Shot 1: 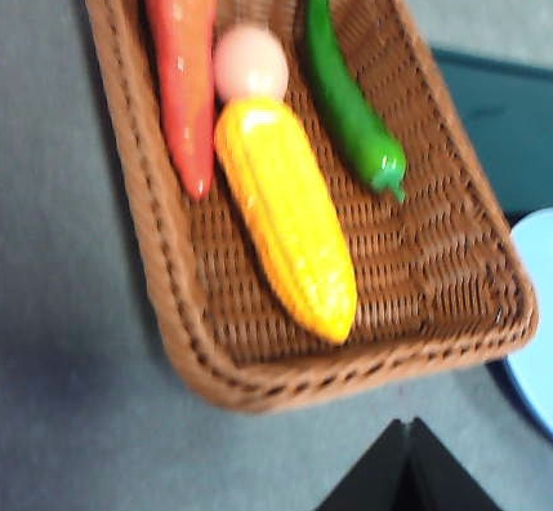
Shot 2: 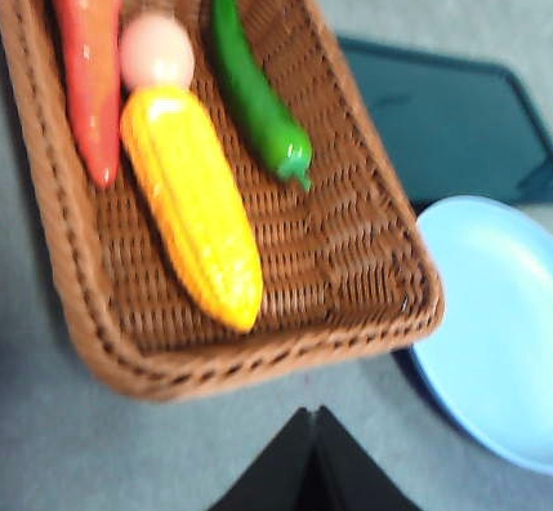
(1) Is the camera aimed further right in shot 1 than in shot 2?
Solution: No
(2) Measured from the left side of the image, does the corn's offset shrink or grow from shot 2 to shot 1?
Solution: Grow
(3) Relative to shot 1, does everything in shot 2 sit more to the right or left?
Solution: Left
